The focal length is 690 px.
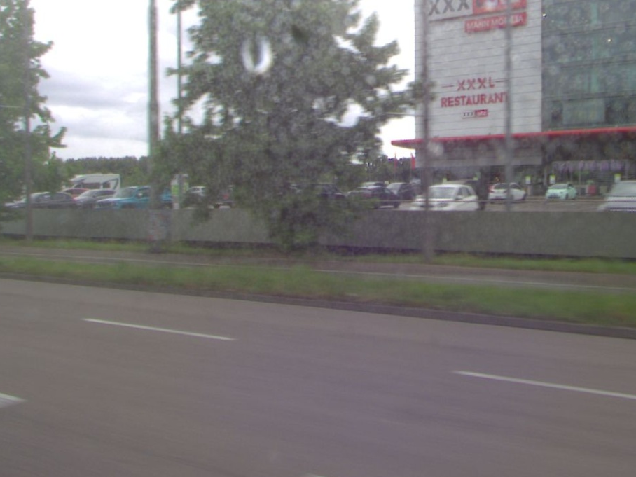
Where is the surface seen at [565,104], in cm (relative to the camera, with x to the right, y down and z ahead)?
(2656, -1379, 7123)

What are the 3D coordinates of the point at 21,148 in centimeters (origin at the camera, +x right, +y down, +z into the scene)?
(-1174, -345, 2841)

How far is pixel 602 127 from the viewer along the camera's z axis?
225ft

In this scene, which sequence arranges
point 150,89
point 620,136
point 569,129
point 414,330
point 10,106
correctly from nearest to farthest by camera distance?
point 414,330 → point 150,89 → point 10,106 → point 620,136 → point 569,129

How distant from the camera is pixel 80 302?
39.2 ft

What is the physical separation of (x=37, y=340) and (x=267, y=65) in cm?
1084

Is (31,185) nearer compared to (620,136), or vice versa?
(31,185)

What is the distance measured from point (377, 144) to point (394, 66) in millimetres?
2436

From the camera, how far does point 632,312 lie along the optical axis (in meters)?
8.66

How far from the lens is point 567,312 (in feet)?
29.3

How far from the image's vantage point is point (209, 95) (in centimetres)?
1832

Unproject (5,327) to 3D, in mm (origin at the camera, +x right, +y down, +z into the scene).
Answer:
(-4139, 1127, 9629)

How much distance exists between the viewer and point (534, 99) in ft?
239

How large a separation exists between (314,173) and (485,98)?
61.9 m

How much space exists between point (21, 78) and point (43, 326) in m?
22.4

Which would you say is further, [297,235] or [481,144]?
[481,144]

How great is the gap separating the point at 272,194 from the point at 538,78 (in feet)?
194

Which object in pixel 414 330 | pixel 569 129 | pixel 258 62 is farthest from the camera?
pixel 569 129

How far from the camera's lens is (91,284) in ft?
48.5

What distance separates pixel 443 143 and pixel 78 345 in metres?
68.3

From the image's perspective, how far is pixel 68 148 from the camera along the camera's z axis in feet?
99.1

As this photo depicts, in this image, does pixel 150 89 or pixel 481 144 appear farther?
pixel 481 144

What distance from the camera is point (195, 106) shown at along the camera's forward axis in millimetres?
18131
